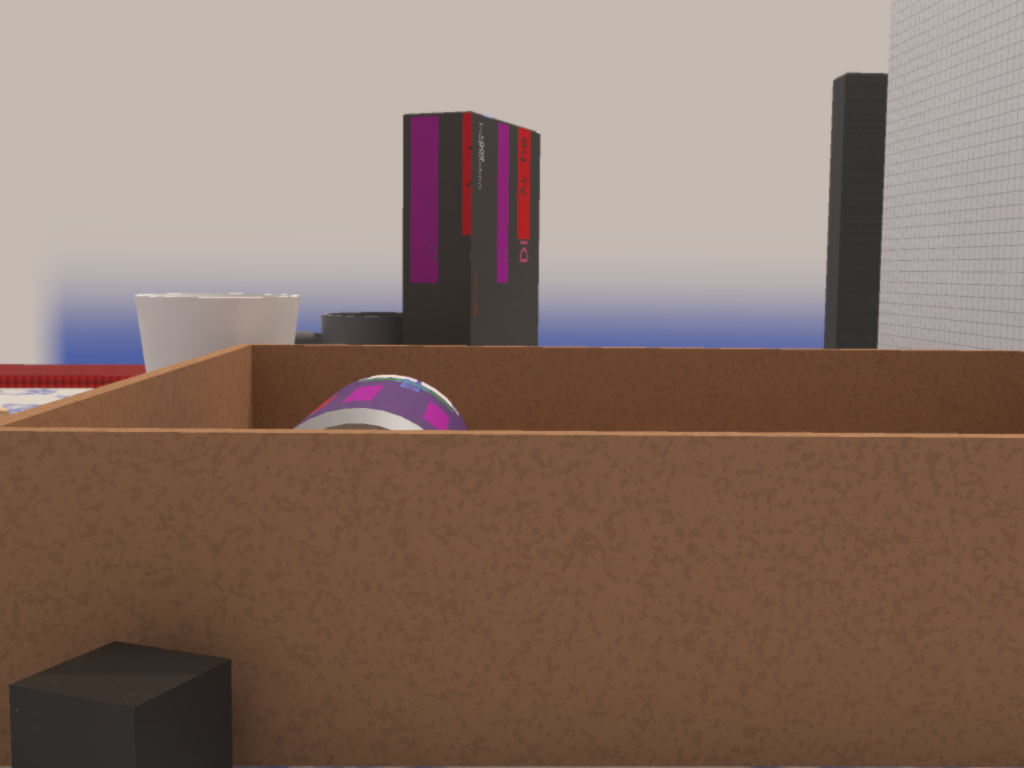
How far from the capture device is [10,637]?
26.4cm

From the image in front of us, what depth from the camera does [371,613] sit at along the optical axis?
26.5cm

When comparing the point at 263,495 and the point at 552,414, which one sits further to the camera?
the point at 552,414

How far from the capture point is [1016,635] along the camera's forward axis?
269mm

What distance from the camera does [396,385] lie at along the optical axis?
17.11 inches

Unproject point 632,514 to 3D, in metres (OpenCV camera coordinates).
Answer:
(0.026, 0.029, 0.264)

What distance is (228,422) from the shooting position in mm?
504

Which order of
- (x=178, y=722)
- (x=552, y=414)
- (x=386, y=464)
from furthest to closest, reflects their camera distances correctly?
(x=552, y=414) > (x=386, y=464) > (x=178, y=722)

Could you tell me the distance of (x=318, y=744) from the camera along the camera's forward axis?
0.879 feet

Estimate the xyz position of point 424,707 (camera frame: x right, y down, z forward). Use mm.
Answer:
(-19, 72, 268)

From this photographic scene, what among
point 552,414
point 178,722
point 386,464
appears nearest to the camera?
point 178,722

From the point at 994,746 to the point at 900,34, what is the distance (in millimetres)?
939

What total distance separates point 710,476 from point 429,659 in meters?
0.07

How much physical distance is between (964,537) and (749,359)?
0.967 feet

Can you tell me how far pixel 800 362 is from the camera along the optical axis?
0.56 meters

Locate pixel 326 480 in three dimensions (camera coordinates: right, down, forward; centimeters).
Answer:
(-4.0, 2.1, 26.2)

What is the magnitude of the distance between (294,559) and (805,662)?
0.12 meters

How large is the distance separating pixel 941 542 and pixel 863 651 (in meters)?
0.03

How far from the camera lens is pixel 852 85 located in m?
1.63

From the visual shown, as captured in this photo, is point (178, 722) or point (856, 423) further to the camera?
point (856, 423)

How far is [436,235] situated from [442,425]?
0.21 meters

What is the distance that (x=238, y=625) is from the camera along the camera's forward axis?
10.43 inches

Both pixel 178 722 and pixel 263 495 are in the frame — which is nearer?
pixel 178 722
